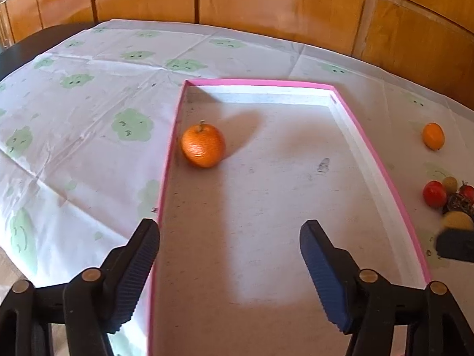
Quick check: width of the orange at pixel x=203, y=146?

Around 36 mm.

Is the pink-rimmed tray at pixel x=238, y=325 or the orange at pixel x=203, y=146 the nearer one?

The pink-rimmed tray.

How far does the orange at pixel x=203, y=146 sit from the pink-rimmed tray at pixel x=238, y=325?

Around 141 mm.

